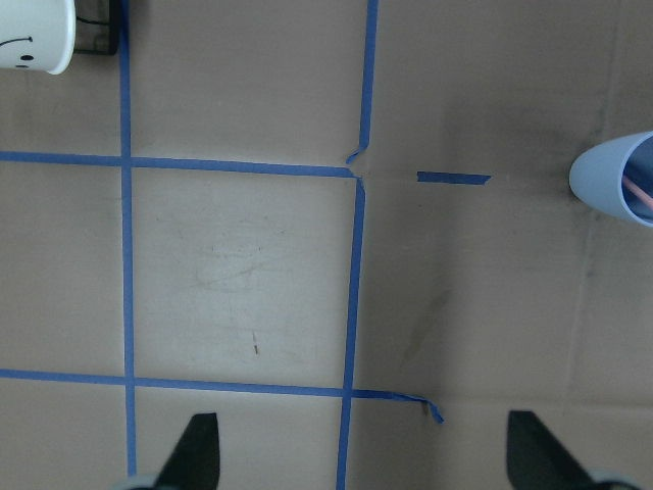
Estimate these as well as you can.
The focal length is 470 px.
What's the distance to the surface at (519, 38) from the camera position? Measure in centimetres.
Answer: 45.5 centimetres
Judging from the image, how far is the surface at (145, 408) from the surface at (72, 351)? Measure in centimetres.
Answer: 10.1 centimetres
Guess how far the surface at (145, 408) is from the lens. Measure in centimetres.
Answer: 52.7 centimetres
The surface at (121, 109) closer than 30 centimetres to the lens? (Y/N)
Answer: N
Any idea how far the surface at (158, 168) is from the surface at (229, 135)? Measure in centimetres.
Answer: 8.1 centimetres
